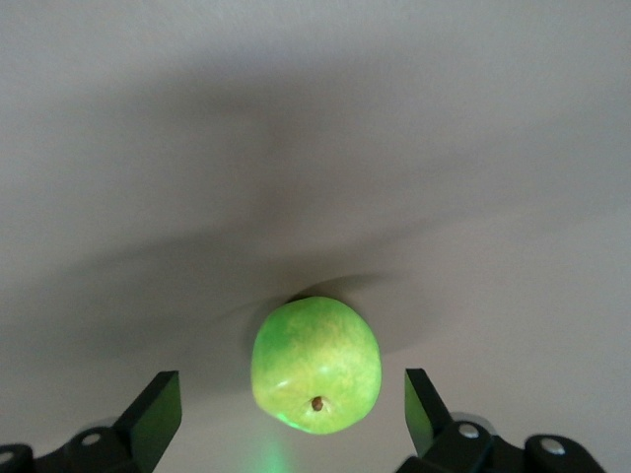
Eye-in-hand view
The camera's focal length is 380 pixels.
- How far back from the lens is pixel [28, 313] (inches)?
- About 9.9 inches
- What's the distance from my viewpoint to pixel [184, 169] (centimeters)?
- About 21.0 centimeters
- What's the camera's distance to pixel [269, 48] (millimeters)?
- About 182 millimeters
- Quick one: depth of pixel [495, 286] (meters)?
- About 0.273 meters
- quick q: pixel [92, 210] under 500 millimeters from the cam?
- Yes
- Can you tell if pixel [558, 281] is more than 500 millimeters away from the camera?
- No
